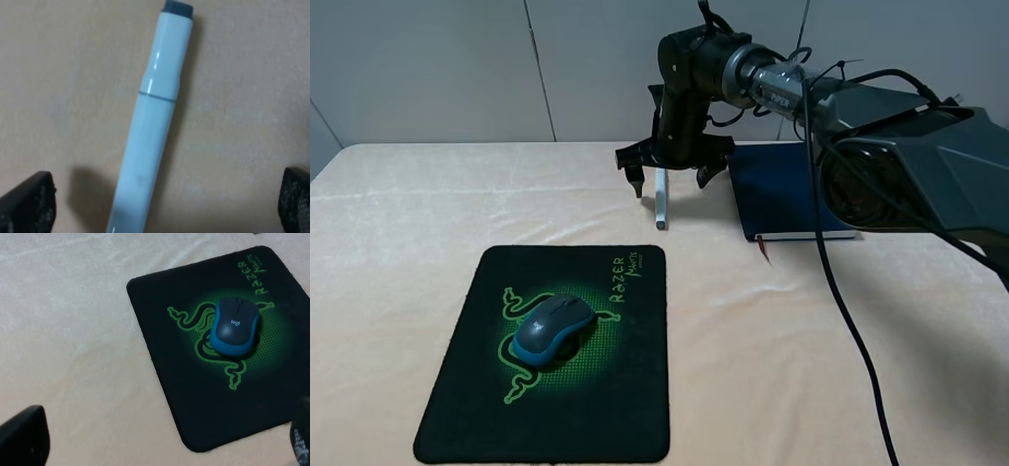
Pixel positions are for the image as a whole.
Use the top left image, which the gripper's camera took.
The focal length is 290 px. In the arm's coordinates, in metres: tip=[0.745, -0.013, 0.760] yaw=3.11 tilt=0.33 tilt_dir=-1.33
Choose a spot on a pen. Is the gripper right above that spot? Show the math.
Pen: at (150, 126)
Spot straight below the gripper: (166, 187)
Error right in the image ≈ -0.005 m
Error up in the image ≈ 0.028 m
Image right, in the arm's axes = (cos(yaw), sin(yaw)) = (cos(3.11), sin(3.11)) = (-1.000, 0.032)
Image up, in the arm's axes = (-sin(yaw), cos(yaw)) = (-0.032, -1.000)
Move = error right * image right + error up * image up = -0.005 * (-1.000, 0.032) + 0.028 * (-0.032, -1.000) = (0.004, -0.028) m
New position = tip + move = (0.745, -0.013) + (0.004, -0.028) = (0.749, -0.041) m
Distance to move = sqrt(0.004^2 + (-0.028)^2) = 0.028 m
Lined up (within 0.02 m)? 0.028 >= 0.02, so no
